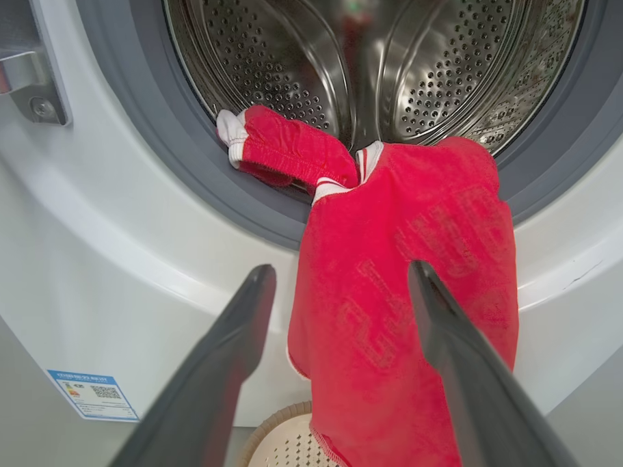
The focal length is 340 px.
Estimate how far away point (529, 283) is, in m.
0.27
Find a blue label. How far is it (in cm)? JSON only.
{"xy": [94, 393], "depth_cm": 33.3}
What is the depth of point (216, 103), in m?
0.26
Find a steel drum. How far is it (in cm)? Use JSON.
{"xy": [448, 50], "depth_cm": 46.0}
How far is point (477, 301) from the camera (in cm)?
22.6
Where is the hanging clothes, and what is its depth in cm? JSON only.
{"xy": [393, 296], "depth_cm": 22.0}
